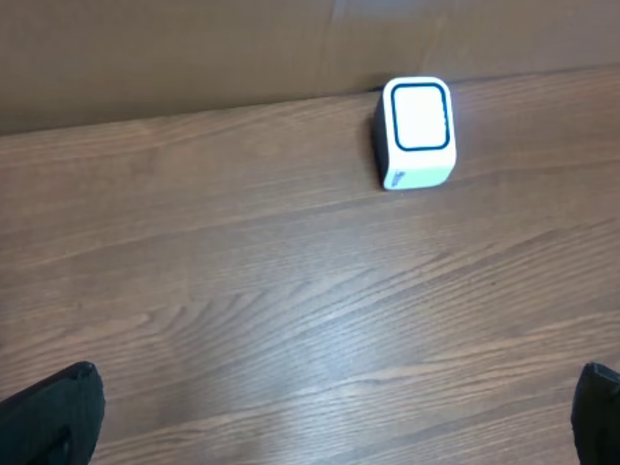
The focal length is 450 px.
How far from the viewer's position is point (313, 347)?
0.52 metres

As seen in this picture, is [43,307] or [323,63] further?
[323,63]

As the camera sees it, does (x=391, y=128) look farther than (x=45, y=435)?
Yes

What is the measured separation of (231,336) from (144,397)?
0.351ft

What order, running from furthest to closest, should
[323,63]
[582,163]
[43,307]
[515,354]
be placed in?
[582,163]
[323,63]
[515,354]
[43,307]

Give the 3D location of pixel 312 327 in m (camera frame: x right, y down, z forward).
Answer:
(0.003, 0.111, 0.523)

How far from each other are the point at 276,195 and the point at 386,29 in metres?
0.25

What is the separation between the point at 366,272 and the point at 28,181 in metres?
0.42

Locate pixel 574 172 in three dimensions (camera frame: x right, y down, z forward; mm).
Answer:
(393, -90, 638)

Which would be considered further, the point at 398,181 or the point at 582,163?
the point at 582,163

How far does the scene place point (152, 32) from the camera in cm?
48.2

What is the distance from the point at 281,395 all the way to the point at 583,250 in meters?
0.45

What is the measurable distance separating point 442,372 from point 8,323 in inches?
19.10

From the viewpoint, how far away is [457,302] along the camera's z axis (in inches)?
21.67

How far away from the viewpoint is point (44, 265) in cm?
51.7

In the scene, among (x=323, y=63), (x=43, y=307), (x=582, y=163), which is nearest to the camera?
(x=43, y=307)

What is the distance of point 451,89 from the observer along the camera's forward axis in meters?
0.67

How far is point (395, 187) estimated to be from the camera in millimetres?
589

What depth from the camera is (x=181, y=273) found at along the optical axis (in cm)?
52.9

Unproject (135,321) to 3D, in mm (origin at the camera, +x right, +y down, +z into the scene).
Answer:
(-194, 99, 505)

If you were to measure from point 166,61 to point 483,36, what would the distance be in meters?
0.41

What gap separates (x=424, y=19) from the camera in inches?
21.28

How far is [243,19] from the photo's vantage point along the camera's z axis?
49.0 cm
